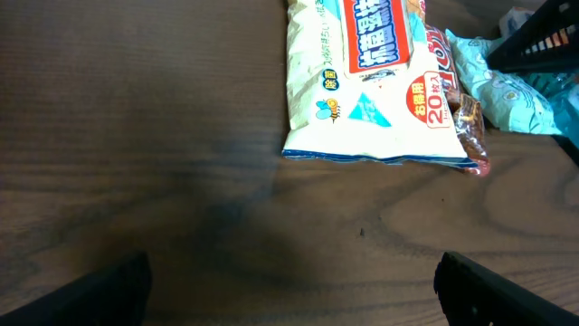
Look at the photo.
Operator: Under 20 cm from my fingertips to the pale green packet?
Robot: no
